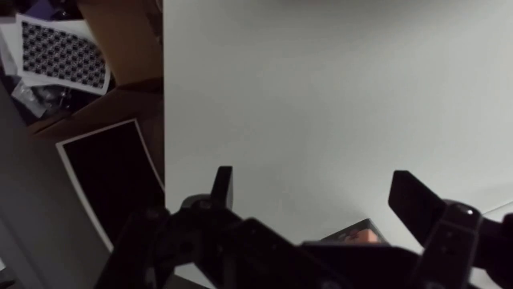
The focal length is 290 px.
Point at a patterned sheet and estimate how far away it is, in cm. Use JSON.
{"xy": [64, 56], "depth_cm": 108.2}
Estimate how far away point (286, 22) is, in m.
0.528
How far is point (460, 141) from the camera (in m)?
0.495
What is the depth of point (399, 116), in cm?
51.4
